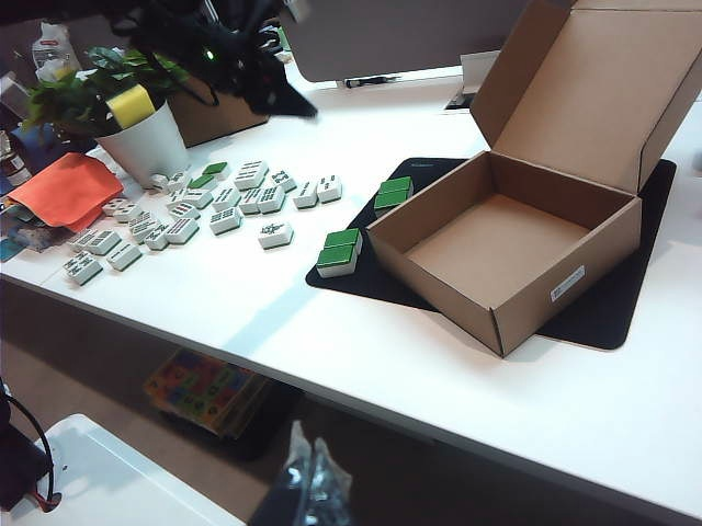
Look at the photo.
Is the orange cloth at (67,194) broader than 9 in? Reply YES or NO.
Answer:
NO
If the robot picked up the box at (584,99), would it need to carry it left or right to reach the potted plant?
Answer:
left
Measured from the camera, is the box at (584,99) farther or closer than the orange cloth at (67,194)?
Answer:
closer
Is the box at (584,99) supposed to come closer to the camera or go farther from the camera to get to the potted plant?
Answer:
farther
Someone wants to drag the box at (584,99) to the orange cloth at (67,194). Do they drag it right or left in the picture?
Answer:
left
